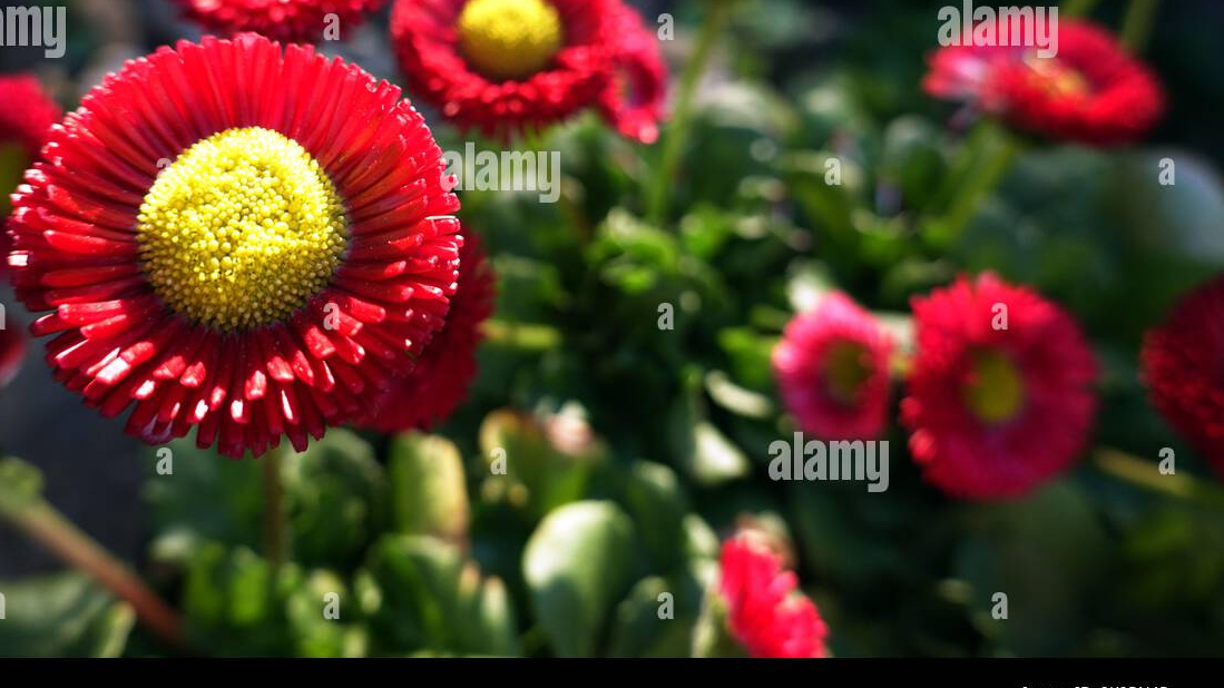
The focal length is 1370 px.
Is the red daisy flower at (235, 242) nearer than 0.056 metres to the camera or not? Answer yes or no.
No
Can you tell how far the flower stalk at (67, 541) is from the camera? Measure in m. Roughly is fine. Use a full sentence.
From where the picture was taken, the flower stalk at (67, 541) is about 0.18 metres away.
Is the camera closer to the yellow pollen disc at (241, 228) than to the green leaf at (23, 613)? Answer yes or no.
Yes
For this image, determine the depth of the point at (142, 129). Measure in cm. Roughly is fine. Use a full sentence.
The camera is separated from the point at (142, 129) by 13 centimetres.
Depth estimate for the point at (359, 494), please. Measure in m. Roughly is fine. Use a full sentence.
The point at (359, 494) appears at a camera distance of 0.20 metres.
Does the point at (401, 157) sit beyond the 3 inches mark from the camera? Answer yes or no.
Yes
